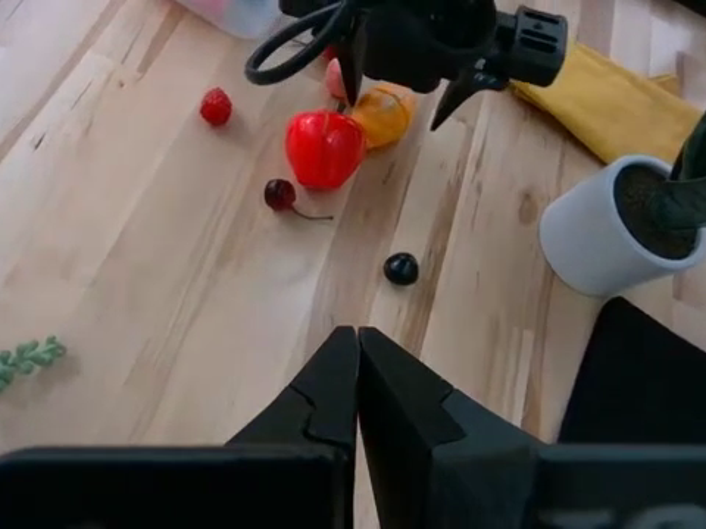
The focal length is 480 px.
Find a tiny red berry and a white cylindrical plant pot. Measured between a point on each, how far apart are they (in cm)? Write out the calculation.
Tiny red berry: at (215, 108), depth ≈ 34.5 cm
White cylindrical plant pot: at (594, 229), depth ≈ 35.3 cm
Gap in the image plane ≈ 29.4 cm
Depth gap = 35.3 − 34.5 = 0.8 cm
Distance = √(gap in the image plane² + depth gap²) = √(29.4² + 0.8²) = 29.4 cm
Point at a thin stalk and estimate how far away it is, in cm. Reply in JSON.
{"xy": [312, 218], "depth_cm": 35.4}
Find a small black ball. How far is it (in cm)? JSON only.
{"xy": [402, 268], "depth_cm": 34.0}
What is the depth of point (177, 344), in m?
0.300
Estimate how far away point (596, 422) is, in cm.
35.3
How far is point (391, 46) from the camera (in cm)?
25.1
